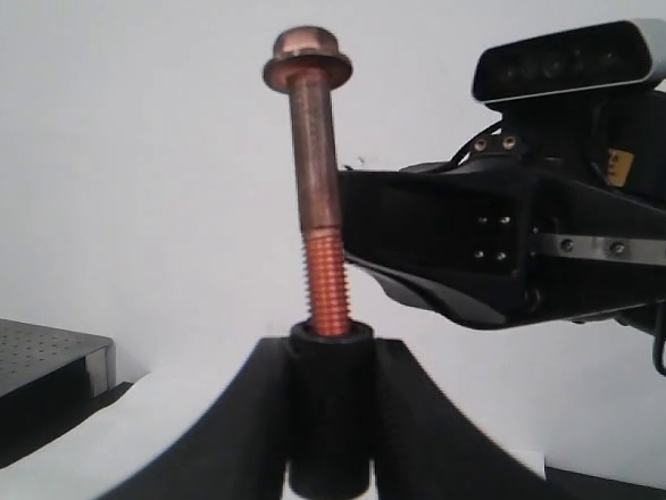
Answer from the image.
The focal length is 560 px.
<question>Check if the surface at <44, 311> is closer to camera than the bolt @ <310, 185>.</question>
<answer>No.</answer>
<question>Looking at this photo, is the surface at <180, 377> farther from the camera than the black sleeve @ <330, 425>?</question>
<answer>Yes.</answer>
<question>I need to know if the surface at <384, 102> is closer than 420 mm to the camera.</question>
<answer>No.</answer>
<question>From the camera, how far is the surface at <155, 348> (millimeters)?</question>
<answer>Roughly 827 mm from the viewpoint.</answer>
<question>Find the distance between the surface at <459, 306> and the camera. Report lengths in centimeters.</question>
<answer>19.2 cm or so.</answer>
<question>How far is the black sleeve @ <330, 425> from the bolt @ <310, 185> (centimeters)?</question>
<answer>It comes to 4.5 cm.</answer>
